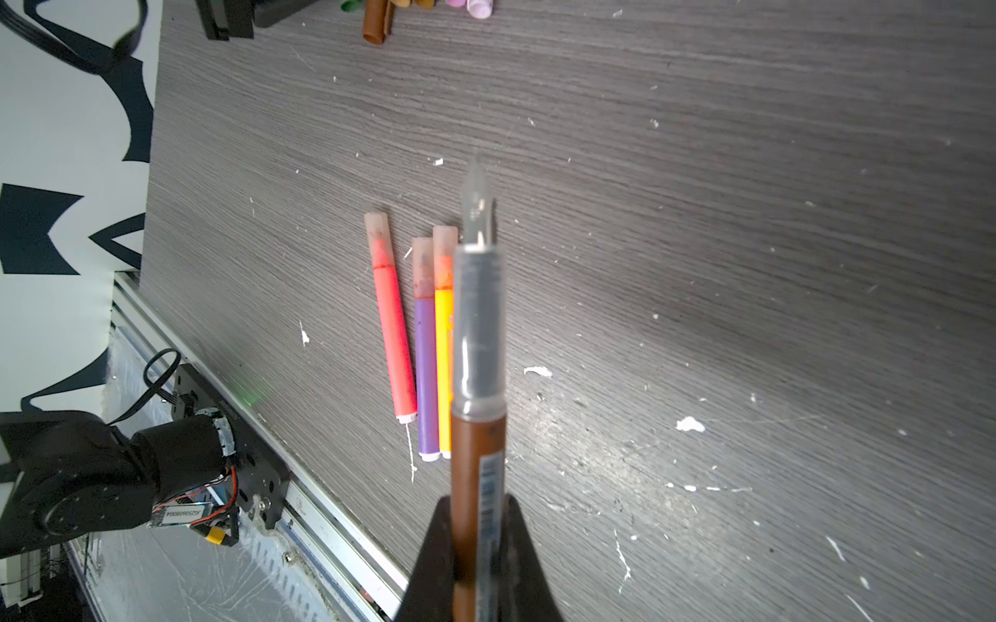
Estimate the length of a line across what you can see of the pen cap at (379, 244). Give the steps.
Actual span: about 3.5 cm
Edges: (375, 212), (383, 266)
Span in the image = sqrt((383 - 375)^2 + (266 - 212)^2) = 55 px
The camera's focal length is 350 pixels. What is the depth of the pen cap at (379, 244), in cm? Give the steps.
Depth = focal length * actual span / span in the image = 350 * 3.5 / 55 = 22.3 cm
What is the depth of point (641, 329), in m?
0.17
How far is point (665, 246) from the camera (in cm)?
16.2
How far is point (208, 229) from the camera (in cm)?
35.7
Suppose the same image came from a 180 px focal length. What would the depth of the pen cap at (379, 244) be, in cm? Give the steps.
Depth = focal length * actual span / span in the image = 180 * 3.5 / 55 = 11.5 cm
